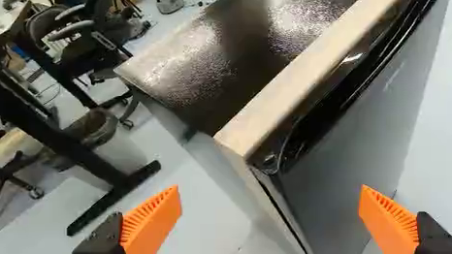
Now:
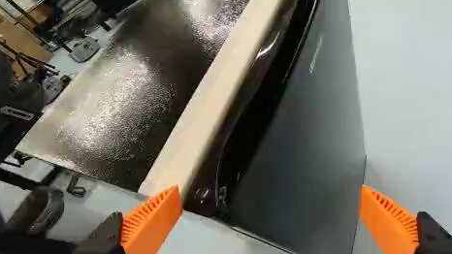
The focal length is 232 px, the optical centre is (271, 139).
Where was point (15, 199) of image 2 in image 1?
[76, 111]
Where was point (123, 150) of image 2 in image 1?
[206, 101]
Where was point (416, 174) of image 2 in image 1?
[442, 226]
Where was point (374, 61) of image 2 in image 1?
[441, 100]
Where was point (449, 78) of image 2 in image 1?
out of view
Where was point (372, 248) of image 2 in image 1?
out of view
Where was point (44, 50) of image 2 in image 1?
out of view
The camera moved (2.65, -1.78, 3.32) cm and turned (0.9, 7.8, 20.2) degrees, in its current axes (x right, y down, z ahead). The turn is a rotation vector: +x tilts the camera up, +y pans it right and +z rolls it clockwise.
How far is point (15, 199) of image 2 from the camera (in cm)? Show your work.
In image 1: (76, 111)
Lens distortion: too large to triangulate
Depth by eye ≈ 187.7 cm
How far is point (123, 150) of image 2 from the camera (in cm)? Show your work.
In image 1: (206, 101)
Lens distortion: small
With the camera's turn undone = (206, 101) rotated by (-0.9, -7.8, -20.2) degrees = (162, 134)
Disparity in x = 162 - 123 = 39 px
Pixels from centre = 162 - 271 = -109 px
Depth = (focal length * move right - pixels from centre * move ahead) / disparity = (232 * 2.65 - (-109) * 3.32) / 39 = (614.8 - (-361.88)) / 39 = 976.68 / 39 = 25.0 cm
